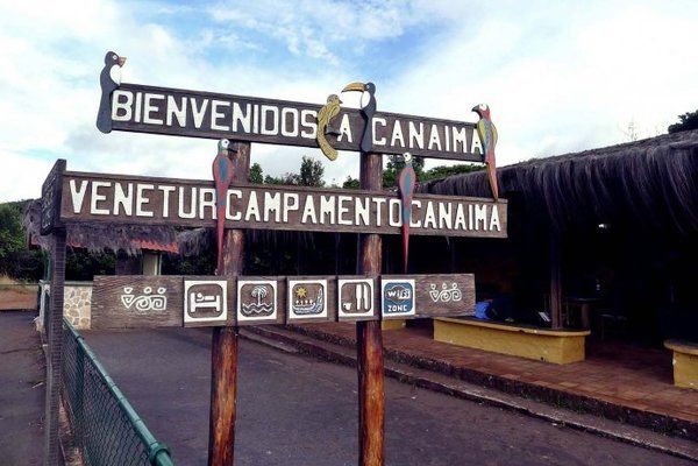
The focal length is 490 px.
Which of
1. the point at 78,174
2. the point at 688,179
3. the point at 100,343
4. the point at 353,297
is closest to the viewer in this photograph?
the point at 78,174

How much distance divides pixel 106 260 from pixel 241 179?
791 inches

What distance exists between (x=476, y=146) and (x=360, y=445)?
2.32 metres

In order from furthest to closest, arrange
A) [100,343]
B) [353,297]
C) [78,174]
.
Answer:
[100,343] → [353,297] → [78,174]

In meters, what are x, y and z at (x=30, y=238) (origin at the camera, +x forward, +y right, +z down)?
(11.70, -7.55, 0.12)

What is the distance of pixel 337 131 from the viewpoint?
3.35 meters

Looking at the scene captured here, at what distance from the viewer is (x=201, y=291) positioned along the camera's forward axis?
9.53 ft

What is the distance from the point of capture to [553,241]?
8.18 meters

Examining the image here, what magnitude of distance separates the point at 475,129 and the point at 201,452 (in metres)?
3.98

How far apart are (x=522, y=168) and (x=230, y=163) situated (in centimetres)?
587

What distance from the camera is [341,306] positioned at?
3.25 meters

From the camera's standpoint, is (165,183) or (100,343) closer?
(165,183)

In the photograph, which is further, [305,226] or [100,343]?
[100,343]

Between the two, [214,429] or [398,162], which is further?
[398,162]

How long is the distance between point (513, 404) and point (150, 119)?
5405mm

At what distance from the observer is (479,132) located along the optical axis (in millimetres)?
3682

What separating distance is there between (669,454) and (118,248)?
483 inches

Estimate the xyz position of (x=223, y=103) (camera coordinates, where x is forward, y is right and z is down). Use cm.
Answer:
(313, -80, -82)

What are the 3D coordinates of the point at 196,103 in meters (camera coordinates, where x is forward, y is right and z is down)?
(3.08, -0.96, -0.81)

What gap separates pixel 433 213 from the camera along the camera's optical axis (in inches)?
140

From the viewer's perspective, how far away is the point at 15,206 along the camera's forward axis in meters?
25.9

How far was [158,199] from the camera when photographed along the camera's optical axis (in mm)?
2885

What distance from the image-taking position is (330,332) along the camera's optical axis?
10914 mm
